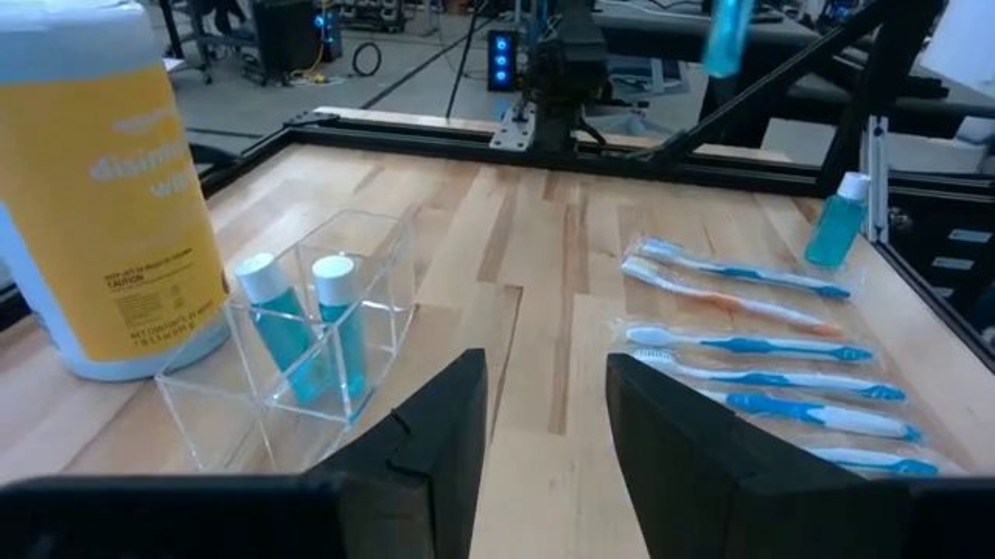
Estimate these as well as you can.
Which of the small blue bottle located at (844,210) or the white cap located at (333,269) could a straight wire from the camera reach only using the longer length?
A: the small blue bottle
B: the white cap
A
If the photo is rotated 180 degrees, on which side of the small blue bottle located at (844,210) does the white cap located at (333,269) appear, right or left?
A: right
B: left
A
Calling sorted(objects, key=lambda o: o.y) on pixel coordinates with y pointing down, which is first, the blue-bristled toothbrush located at (762,379) or the white cap located at (333,269)?
A: the blue-bristled toothbrush
B: the white cap
B
With columns numbered from the left edge, is the column shift that would bring the small blue bottle located at (844,210) to the centre positive or negative?
A: negative
B: positive
A
If this picture were rotated 180 degrees, would the blue-bristled toothbrush located at (762,379) end up to the right or left of the white cap located at (333,269)?
A: left
B: right
A
